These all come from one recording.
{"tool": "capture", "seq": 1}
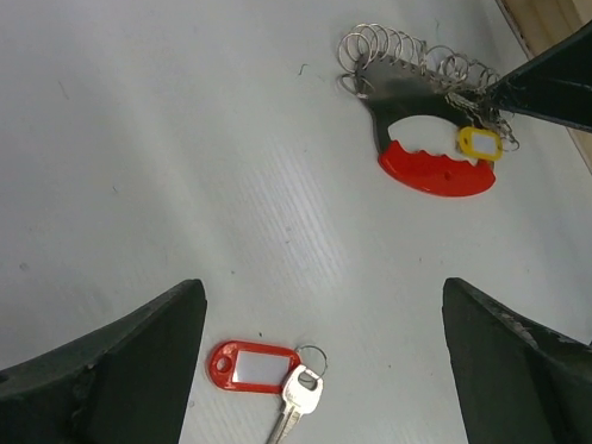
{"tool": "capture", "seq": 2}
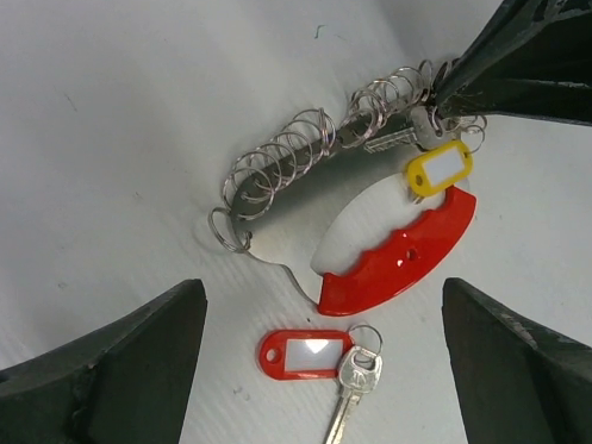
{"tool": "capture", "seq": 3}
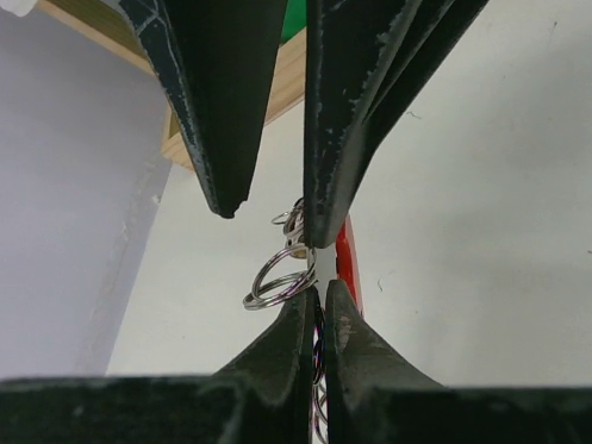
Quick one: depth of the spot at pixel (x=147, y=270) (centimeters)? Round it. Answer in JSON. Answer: {"answer_cm": 59}
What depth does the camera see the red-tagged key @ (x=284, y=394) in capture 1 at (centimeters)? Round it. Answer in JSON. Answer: {"answer_cm": 22}
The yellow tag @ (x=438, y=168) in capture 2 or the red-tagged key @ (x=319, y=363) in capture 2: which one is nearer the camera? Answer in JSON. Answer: {"answer": "red-tagged key"}
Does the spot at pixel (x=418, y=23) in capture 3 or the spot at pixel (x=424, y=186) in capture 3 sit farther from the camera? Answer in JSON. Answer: {"answer": "spot at pixel (x=424, y=186) in capture 3"}
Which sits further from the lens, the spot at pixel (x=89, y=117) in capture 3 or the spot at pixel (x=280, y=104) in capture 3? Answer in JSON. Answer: {"answer": "spot at pixel (x=89, y=117) in capture 3"}
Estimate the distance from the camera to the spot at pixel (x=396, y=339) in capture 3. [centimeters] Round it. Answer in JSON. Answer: {"answer_cm": 30}
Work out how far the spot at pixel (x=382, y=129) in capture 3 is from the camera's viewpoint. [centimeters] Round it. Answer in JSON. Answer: {"answer_cm": 12}
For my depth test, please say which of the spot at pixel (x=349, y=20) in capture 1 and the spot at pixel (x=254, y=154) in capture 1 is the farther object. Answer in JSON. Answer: {"answer": "spot at pixel (x=349, y=20) in capture 1"}
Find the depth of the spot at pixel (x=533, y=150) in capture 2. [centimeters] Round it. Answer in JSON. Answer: {"answer_cm": 29}
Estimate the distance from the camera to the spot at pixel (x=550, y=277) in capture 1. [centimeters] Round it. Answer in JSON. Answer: {"answer_cm": 38}
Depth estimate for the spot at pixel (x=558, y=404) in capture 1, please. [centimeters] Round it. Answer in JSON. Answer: {"answer_cm": 7}
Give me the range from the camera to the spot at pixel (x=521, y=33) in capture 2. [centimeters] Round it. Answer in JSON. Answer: {"answer_cm": 18}
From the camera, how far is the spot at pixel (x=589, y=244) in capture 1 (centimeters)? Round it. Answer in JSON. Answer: {"answer_cm": 42}
